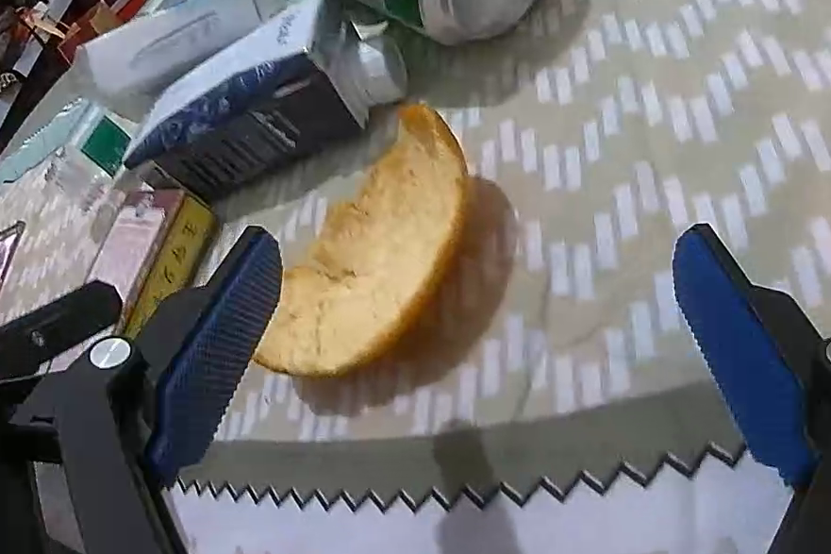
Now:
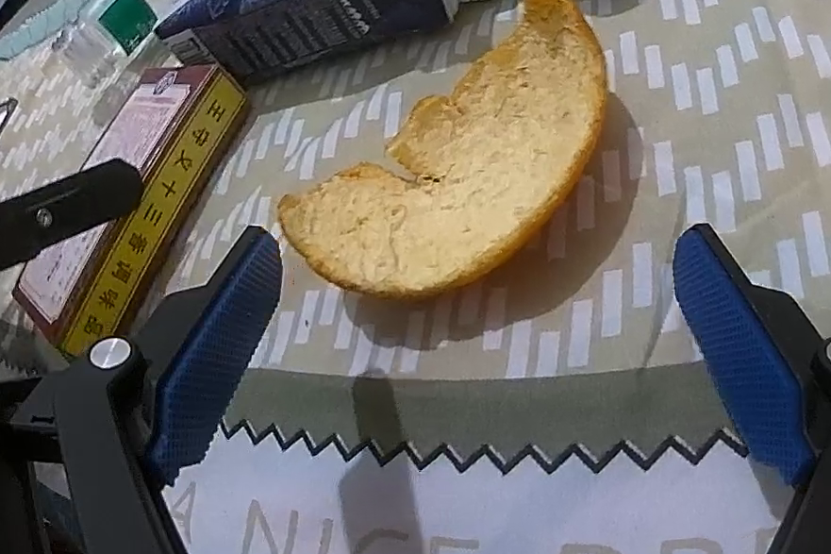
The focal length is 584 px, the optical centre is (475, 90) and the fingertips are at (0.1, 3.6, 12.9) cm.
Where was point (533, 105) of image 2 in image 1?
[422, 201]
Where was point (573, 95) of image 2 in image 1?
[448, 192]
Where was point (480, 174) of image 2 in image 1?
[385, 266]
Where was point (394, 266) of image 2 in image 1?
[317, 352]
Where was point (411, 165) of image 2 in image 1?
[329, 263]
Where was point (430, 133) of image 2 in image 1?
[343, 235]
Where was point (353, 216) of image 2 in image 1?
[286, 312]
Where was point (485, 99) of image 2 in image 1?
[383, 200]
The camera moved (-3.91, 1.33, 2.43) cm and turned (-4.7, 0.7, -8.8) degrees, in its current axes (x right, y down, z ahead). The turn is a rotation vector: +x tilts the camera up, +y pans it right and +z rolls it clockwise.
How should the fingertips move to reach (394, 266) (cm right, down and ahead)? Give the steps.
Same point in image 1: (317, 352)
Lens distortion: too large to triangulate
Depth by eye ≈ 13.3 cm
Right of the camera ≈ -1.9 cm
Down from the camera ≈ 4.2 cm
Offset = (right, down, depth) − fingertips = (-1.9, 4.2, 13.3) − (0.1, 3.6, 12.9) = (-2.0, 0.6, 0.4) cm
Between the fingers? maybe
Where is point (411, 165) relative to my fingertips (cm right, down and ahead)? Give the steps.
Same point in image 1: (329, 263)
Lens distortion: too large to triangulate
Depth by eye ≈ 15.7 cm
Right of the camera = (x − centre x) × depth / focal length = (411 − 475) × 15.7 / 584 = -1.7 cm
Down from the camera = (y − centre y) × depth / focal length = (165 − 90) × 15.7 / 584 = 2.0 cm
Offset = (right, down, depth) − fingertips = (-1.7, 2.0, 15.7) − (0.1, 3.6, 12.9) = (-1.8, -1.6, 2.8) cm
Between the fingers? no
